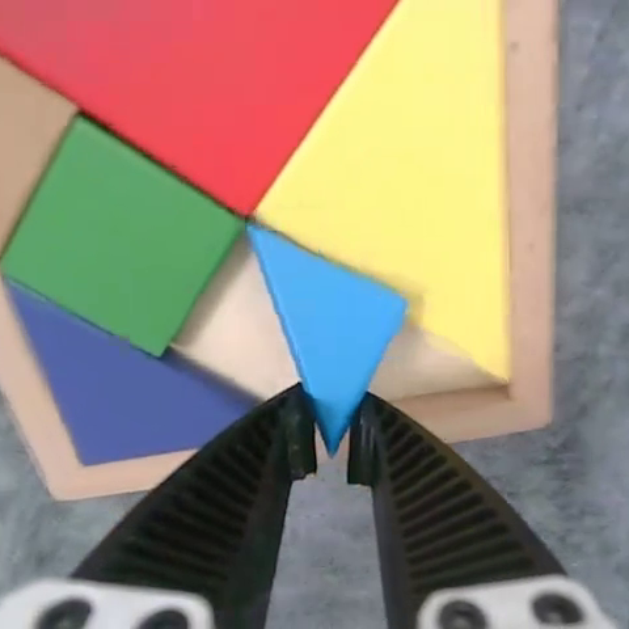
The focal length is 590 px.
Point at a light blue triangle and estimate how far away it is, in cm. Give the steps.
Location: (330, 323)
Edge pixels: (287, 341), (403, 299)
Span in pixels = √((403 − 287)² + (341 − 299)²) = 123 px
True span ≈ 2.6 cm
Distance = focal length × true span ÷ span in pixels = 590 × 2.6 ÷ 123 = 12.5 cm
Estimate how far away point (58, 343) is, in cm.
13.5
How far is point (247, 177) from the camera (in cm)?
12.5
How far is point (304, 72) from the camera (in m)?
0.12
